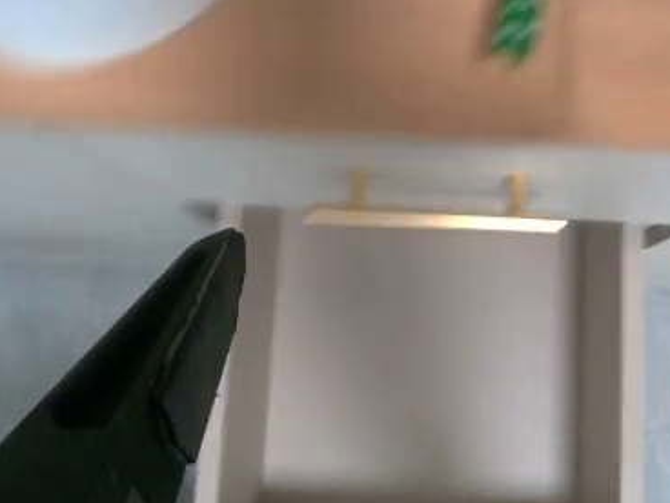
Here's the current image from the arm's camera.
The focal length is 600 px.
[request] What's the distance from my viewpoint to the open drawer seen at <425, 414>? No need to be exact.
[reply] 59 cm
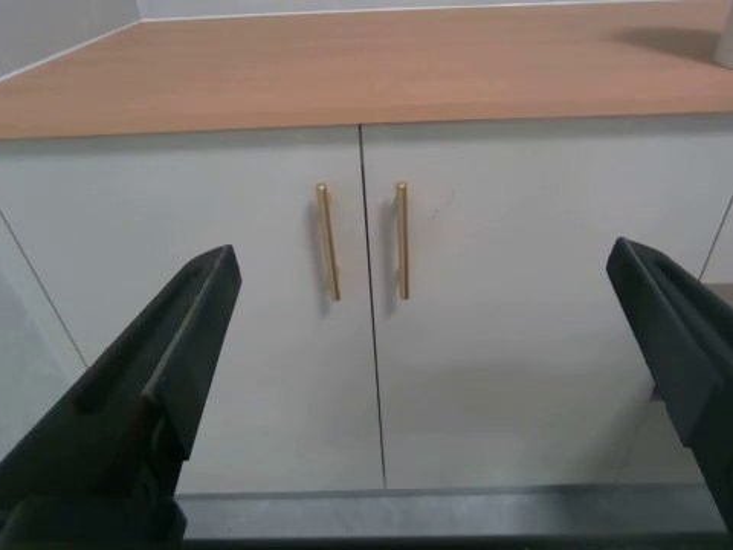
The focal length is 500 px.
[request] What's the distance from my viewpoint to the cabinet doors seen at <359, 306>? No need to be exact.
[reply] 61 cm
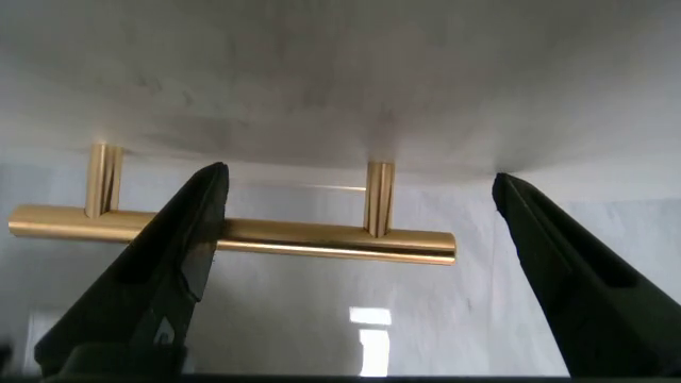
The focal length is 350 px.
[request] What's the distance from my viewpoint to the point at <324, 276>? No need to be exact.
[reply] 53 cm
